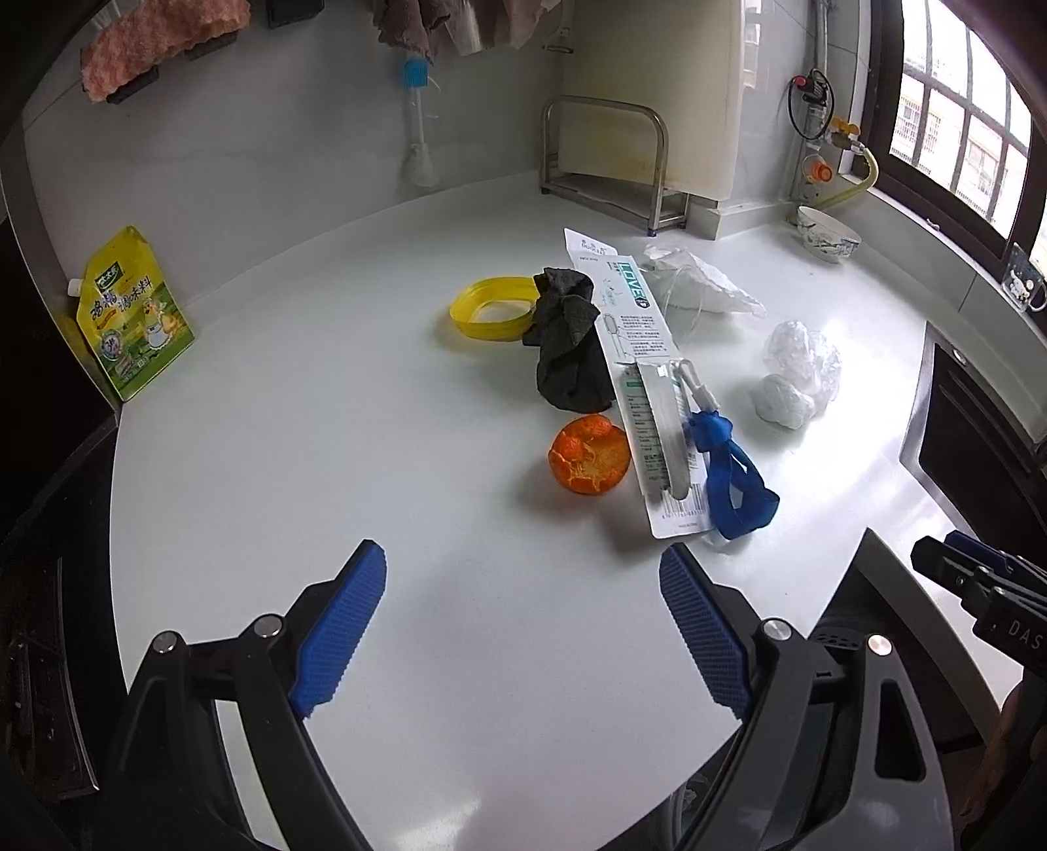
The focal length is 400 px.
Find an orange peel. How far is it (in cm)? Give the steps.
Position in the image: (588, 455)
Opposite edges: (564, 487), (615, 426)
Span in pixels = √((615 - 564)² + (487 - 426)²) = 80 px
Actual span ≈ 4.3 cm
Distance = focal length · actual span / span in pixels = 400 · 4.3 / 80 = 21.5 cm
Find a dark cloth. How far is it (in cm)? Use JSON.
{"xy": [569, 347], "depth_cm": 23.9}
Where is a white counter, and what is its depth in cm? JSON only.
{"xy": [328, 419], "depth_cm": 26.4}
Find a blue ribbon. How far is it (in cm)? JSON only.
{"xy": [732, 478], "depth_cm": 21.8}
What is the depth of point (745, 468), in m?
0.22
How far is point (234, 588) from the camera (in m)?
0.18
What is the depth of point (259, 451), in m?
0.25
